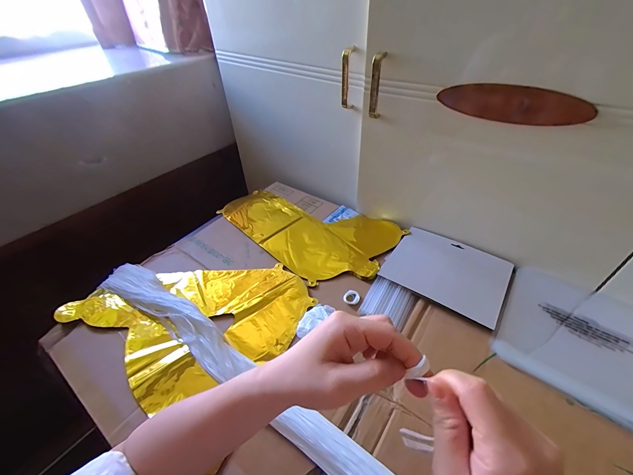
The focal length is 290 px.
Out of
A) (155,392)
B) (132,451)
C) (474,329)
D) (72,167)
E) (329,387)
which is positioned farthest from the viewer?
(72,167)

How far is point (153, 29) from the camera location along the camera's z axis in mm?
1046

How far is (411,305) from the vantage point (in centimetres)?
48.6

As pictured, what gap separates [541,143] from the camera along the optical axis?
23.18 inches

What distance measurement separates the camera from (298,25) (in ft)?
4.230

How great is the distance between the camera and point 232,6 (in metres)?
1.019

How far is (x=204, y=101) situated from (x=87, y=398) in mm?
952

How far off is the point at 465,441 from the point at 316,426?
225 millimetres

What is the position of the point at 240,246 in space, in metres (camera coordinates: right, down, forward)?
(-0.157, 0.018, 0.597)

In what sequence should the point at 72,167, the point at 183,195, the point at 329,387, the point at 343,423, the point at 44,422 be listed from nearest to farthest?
the point at 329,387, the point at 343,423, the point at 44,422, the point at 72,167, the point at 183,195

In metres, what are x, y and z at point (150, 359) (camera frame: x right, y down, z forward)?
(-0.247, 0.181, 0.431)

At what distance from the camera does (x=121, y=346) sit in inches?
17.70

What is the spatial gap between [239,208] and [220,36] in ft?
2.377

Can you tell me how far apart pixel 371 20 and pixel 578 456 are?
0.648m

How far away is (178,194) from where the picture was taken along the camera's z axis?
100.2 centimetres

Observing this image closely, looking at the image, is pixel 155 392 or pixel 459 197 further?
pixel 459 197

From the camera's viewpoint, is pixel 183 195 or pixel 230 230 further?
pixel 183 195

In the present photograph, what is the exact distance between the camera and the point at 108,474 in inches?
9.99

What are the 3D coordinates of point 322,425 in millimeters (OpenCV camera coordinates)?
(7, 226, 347)

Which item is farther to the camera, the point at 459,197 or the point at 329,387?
the point at 459,197

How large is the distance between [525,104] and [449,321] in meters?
0.335

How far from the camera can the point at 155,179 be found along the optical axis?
92.4 centimetres

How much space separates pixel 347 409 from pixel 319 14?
1.558 metres
